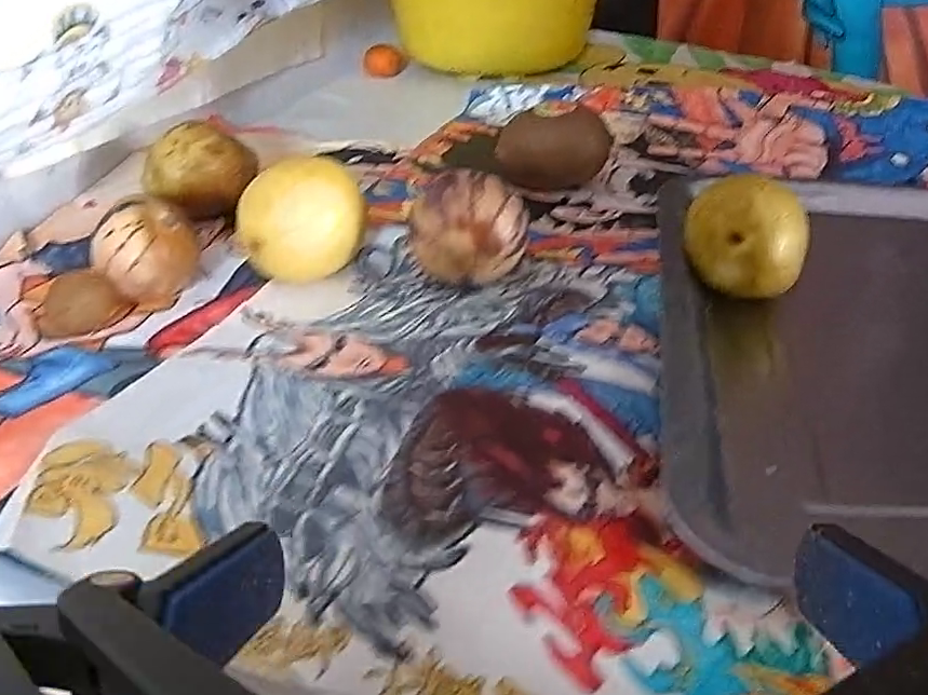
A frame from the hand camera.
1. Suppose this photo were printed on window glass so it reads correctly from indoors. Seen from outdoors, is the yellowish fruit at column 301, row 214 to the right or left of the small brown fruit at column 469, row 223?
right
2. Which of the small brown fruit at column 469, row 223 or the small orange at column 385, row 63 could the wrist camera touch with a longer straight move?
the small orange
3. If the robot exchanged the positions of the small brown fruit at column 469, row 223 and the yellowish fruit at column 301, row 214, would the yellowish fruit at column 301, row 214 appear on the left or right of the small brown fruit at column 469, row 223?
right
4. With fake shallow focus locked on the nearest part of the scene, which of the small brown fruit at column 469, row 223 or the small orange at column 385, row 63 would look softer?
the small orange
